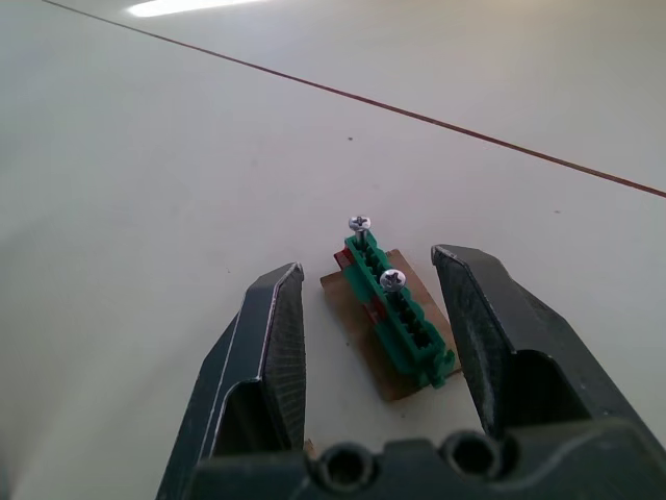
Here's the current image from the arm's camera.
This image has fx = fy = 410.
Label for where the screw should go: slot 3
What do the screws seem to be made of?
Silvery metal

What's the front-to-back distance from the point at (374,278) to the point at (545,175), relative to the camera in cm?
4.3 centimeters

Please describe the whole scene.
Two dark gripper fingers reach over a pale, smooth surface. Between them is a green slotted part with two screws standing in it, resting on a flat brown piece. A thin reddish-brown line runs diagonally across the surface behind them.

Answer this for the image: the point at (504,317) closer to the camera than the green holder at (401,318)?
yep

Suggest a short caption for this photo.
Gripper above a green part with screws

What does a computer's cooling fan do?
It moves air through the computer to carry heat away from its parts.

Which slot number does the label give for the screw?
The label gives slot 3.

